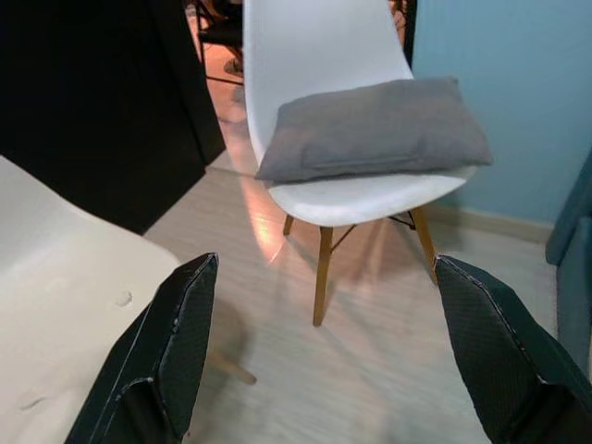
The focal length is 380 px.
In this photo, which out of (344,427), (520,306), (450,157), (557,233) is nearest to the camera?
(520,306)

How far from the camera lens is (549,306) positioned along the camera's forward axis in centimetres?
90.9

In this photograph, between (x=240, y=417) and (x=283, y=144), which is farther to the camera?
(x=240, y=417)

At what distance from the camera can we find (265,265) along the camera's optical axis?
111.8 centimetres

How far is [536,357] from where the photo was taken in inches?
2.70

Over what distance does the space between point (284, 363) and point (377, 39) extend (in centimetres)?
78.9

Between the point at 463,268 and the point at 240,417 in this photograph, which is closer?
the point at 463,268

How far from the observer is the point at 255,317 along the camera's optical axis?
0.995 meters

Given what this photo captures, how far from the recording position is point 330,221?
2.216 feet

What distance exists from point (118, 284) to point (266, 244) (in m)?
0.600

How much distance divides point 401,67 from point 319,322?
2.138 feet

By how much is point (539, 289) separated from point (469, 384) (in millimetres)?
1036

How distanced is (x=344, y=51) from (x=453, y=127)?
0.346 m

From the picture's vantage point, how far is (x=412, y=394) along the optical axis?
2.681 ft

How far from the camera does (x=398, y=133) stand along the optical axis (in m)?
0.660

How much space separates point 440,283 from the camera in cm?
11.3

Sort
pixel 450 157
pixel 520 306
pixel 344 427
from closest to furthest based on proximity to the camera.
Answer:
pixel 520 306, pixel 450 157, pixel 344 427

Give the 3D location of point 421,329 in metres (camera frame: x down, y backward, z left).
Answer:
(0.274, -0.914, -0.305)

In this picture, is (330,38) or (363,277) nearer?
(330,38)

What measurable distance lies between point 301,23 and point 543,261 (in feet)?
2.853

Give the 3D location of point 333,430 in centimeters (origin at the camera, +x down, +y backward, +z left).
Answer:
(45.1, -79.2, -7.9)

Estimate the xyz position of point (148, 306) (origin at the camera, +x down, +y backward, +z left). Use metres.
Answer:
(0.020, -0.085, 0.033)

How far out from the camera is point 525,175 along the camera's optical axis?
3.077ft
